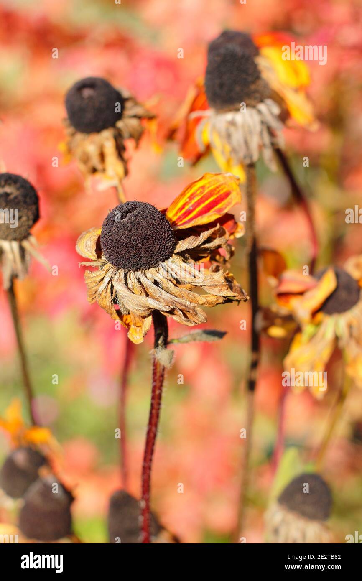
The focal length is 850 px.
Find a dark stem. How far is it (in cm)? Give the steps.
Pixel: (254, 342)
Endpoints: (236, 540), (254, 168)
Size in the image = √((254 − 236)² + (540 − 168)²) = 372 px
Actual size ≈ 11.5 cm
Distance = focal length × actual size ÷ size in the image = 850 × 11.5 ÷ 372 = 26.3 cm
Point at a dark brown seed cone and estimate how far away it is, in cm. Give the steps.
Pixel: (233, 72)
Endpoints: (229, 30), (237, 108)
Size in the image = √((237 − 229)² + (108 − 30)²) = 78 px
Actual size ≈ 2.3 cm
Distance = focal length × actual size ÷ size in the image = 850 × 2.3 ÷ 78 = 25.1 cm
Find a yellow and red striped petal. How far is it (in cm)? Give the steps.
Pixel: (204, 200)
Endpoints: (169, 220), (239, 181)
Size in the image = √((239 − 169)² + (220 − 181)²) = 80 px
Actual size ≈ 1.9 cm
Distance = focal length × actual size ÷ size in the image = 850 × 1.9 ÷ 80 = 20.2 cm
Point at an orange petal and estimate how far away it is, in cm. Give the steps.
Pixel: (190, 122)
Endpoints: (185, 159), (197, 79)
Size in the image = √((197 − 185)² + (159 − 79)²) = 81 px
Actual size ≈ 2.5 cm
Distance = focal length × actual size ÷ size in the image = 850 × 2.5 ÷ 81 = 26.2 cm
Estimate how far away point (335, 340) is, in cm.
27.2
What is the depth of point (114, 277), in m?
0.20
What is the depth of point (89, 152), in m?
0.26
